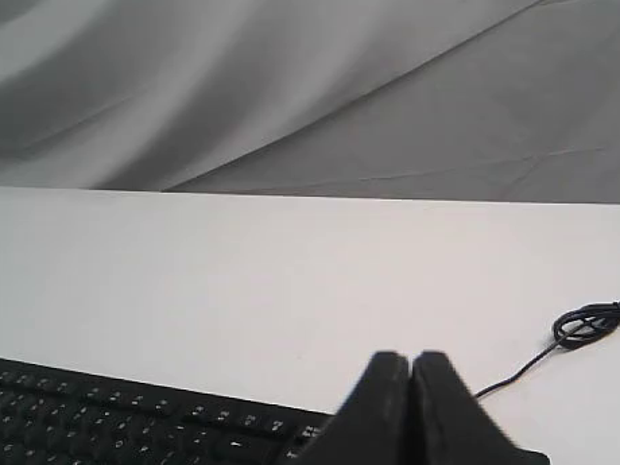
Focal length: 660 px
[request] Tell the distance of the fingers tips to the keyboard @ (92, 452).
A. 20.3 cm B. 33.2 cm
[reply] B
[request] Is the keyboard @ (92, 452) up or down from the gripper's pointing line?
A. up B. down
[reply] B
